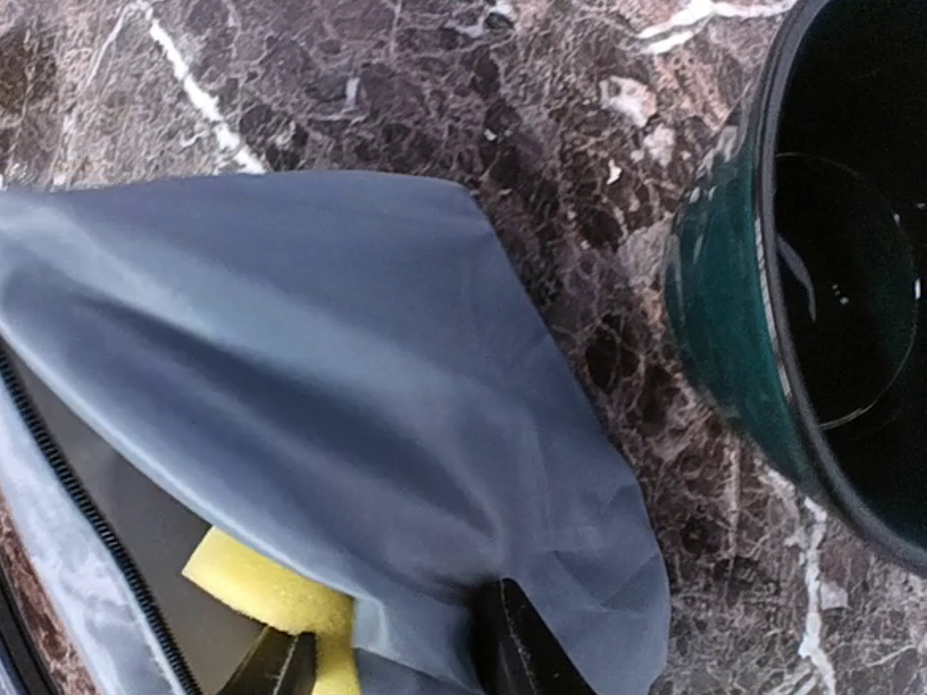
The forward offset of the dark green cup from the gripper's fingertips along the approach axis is 5.1 cm.
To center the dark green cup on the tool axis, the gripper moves 10.1 cm right and 5.7 cm up.
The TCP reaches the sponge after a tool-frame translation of 2.3 cm left, 1.8 cm up and 1.1 cm back.
